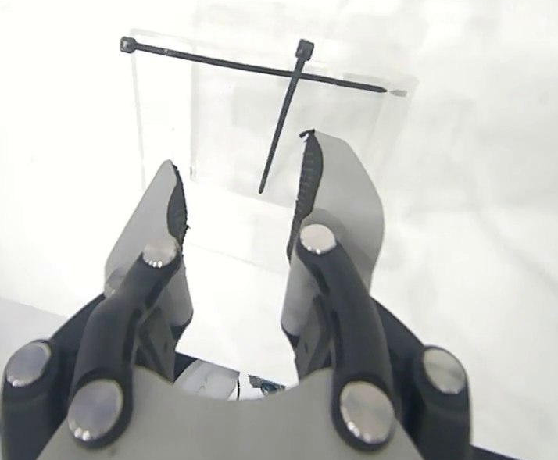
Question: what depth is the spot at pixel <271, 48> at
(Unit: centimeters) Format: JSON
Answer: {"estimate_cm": 13.8}

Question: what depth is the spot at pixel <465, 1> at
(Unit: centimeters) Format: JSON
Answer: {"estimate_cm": 11.5}

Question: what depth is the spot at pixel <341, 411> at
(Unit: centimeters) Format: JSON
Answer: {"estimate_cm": 6.8}

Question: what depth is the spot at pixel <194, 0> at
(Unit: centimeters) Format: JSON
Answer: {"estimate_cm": 13.1}

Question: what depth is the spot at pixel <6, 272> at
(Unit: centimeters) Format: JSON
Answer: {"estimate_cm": 32.1}

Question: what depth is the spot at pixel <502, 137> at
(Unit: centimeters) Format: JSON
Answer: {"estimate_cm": 14.3}

